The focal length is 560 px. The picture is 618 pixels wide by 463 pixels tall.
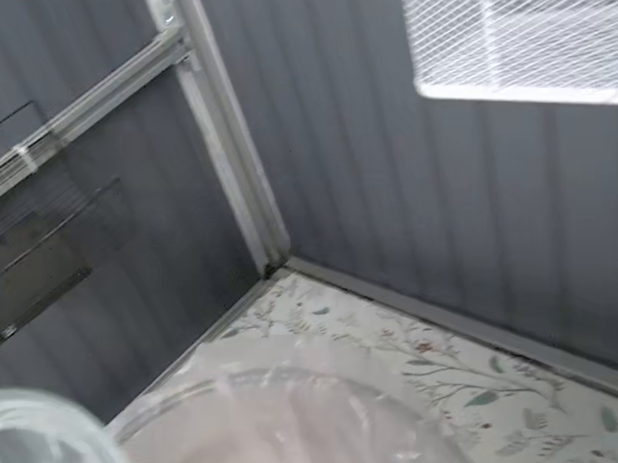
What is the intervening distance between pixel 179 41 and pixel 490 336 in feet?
1.69

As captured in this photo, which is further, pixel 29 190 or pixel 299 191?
pixel 299 191

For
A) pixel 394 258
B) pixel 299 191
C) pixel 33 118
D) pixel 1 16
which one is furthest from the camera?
pixel 299 191

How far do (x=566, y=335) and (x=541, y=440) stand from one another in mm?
117

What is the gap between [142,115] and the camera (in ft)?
2.54

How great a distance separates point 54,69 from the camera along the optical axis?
67.3 centimetres

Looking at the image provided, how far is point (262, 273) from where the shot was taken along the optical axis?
3.246 feet

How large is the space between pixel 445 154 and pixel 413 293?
9.08 inches

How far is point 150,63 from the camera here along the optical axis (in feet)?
2.48

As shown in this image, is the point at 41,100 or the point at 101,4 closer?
the point at 41,100

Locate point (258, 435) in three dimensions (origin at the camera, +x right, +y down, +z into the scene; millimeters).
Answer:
(-36, 134, 393)

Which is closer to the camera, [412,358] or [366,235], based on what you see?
[412,358]

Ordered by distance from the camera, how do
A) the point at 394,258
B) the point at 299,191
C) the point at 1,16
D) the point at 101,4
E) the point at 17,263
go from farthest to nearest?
the point at 299,191, the point at 394,258, the point at 101,4, the point at 1,16, the point at 17,263

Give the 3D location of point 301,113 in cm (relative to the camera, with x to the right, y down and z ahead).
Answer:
(-2.0, -13.6, 75.6)

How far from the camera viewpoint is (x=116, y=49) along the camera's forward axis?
730 mm

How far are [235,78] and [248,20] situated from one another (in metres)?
0.10

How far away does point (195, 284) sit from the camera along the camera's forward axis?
89.4 cm

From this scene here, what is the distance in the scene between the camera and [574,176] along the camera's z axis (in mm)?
574

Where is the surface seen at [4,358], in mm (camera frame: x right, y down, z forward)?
(-412, 159, 677)

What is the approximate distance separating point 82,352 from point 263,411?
0.49 metres

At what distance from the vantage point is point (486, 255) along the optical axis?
2.276ft

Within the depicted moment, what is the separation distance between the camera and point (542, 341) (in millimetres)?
712

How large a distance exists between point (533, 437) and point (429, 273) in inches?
8.58
